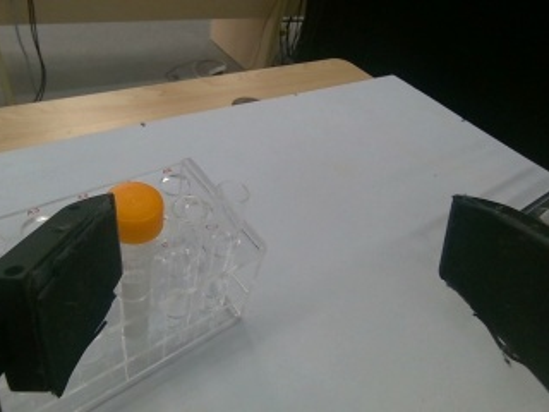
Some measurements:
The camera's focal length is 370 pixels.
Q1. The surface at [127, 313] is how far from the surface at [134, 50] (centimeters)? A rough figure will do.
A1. Looks like 211 cm.

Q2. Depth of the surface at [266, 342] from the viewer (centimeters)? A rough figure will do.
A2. 23 cm.

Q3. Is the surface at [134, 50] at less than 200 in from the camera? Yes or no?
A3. Yes.

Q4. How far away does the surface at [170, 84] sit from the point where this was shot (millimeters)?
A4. The surface at [170, 84] sits about 463 mm away.

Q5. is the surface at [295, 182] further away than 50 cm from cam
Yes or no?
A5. No.

